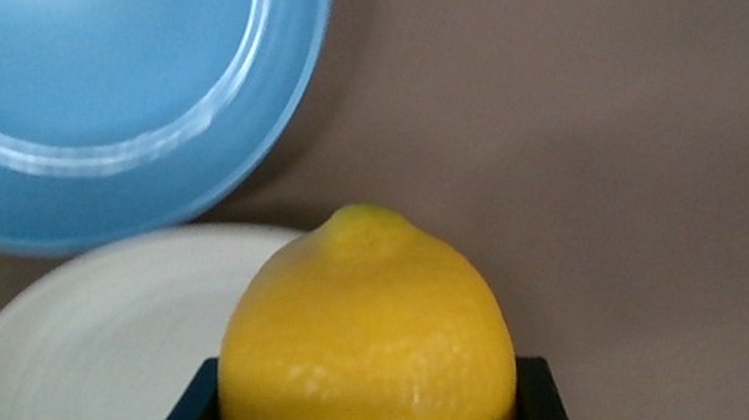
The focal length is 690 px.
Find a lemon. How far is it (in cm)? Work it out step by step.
Pixel: (367, 362)
Endpoints: (219, 381), (515, 381)
Size in the image = 515 - 219 = 296 px
Physical size ≈ 5.8 cm
Distance = focal length * physical size / size in the image = 690 * 5.8 / 296 = 13.5 cm
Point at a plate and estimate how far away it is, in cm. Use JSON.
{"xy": [89, 355], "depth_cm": 25.7}
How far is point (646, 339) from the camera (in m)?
0.272
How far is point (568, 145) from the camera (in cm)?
25.5
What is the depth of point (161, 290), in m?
0.251
